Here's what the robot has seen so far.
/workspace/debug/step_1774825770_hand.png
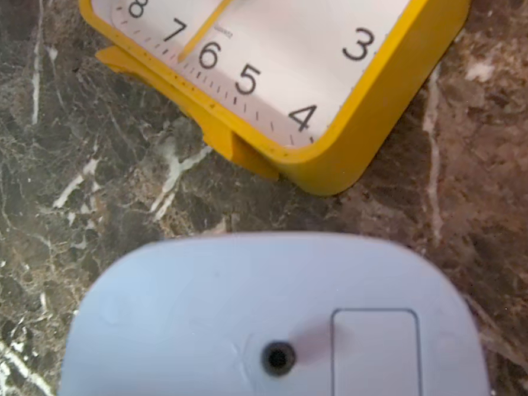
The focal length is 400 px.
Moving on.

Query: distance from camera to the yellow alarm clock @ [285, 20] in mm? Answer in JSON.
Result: {"value_mm": 165}
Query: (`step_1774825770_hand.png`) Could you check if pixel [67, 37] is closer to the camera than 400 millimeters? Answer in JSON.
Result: {"value": true}
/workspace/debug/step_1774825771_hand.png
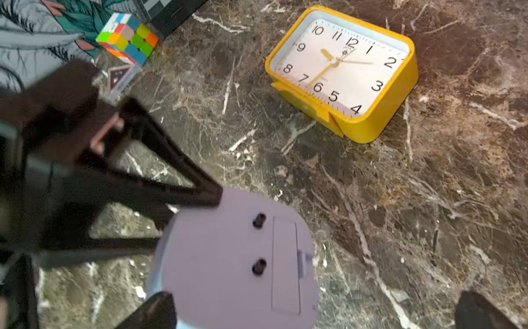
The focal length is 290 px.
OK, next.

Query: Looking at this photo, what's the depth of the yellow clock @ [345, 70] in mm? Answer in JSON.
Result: {"value_mm": 288}
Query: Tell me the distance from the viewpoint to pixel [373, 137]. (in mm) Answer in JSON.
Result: {"value_mm": 274}
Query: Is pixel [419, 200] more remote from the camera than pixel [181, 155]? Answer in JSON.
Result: {"value": true}
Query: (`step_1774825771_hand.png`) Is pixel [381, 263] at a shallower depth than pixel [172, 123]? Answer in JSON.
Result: {"value": true}
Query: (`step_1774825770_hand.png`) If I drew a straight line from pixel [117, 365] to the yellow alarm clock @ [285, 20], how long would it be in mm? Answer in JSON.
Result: {"value_mm": 134}
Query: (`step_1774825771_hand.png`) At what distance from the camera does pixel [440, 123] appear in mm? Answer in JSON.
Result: {"value_mm": 250}
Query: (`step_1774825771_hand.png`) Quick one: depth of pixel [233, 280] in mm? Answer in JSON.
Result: {"value_mm": 165}
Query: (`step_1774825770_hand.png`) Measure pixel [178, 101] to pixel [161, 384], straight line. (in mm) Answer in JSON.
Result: {"value_mm": 113}
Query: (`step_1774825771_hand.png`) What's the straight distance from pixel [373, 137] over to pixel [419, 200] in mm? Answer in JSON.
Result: {"value_mm": 70}
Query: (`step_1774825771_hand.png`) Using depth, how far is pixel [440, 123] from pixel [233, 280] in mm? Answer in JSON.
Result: {"value_mm": 218}
